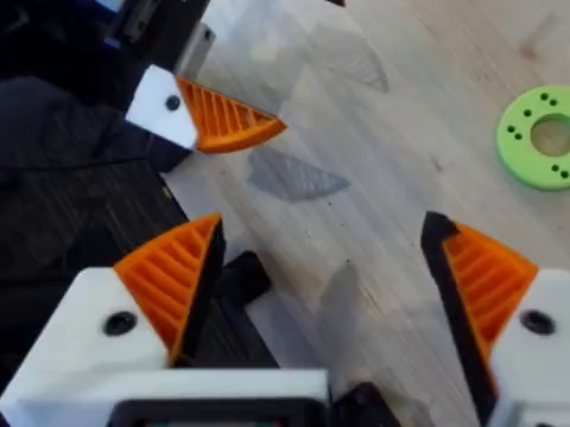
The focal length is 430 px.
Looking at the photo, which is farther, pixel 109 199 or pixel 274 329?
pixel 109 199

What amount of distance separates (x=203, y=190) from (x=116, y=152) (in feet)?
3.92

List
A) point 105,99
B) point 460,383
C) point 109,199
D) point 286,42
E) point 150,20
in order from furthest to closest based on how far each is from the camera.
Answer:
point 109,199 → point 286,42 → point 460,383 → point 105,99 → point 150,20

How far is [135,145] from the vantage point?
1531 mm

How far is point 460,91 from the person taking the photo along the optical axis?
1.296 feet

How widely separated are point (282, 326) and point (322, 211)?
12.1 cm

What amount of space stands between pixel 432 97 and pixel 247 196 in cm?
21.0

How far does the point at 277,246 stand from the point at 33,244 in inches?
58.16

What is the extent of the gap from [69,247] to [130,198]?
0.29 metres

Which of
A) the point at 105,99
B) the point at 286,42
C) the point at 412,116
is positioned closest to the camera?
the point at 105,99

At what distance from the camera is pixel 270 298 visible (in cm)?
44.1

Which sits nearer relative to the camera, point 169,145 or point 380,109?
point 380,109

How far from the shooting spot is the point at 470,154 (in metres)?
0.39

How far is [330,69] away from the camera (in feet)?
1.45

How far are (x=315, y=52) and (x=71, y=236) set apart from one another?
4.539ft

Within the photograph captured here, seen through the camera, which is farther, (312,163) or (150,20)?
(312,163)

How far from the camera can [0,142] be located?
5.620 feet

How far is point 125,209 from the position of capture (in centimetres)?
151.3

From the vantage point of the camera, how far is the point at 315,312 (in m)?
0.42

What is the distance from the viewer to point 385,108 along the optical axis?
418 mm

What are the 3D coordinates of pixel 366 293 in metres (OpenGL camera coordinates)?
(0.077, -0.076, -0.408)

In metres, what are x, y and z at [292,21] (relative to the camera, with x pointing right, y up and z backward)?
(0.009, 0.205, -0.460)

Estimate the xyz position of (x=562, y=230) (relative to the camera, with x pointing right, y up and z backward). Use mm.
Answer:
(239, -15, -357)
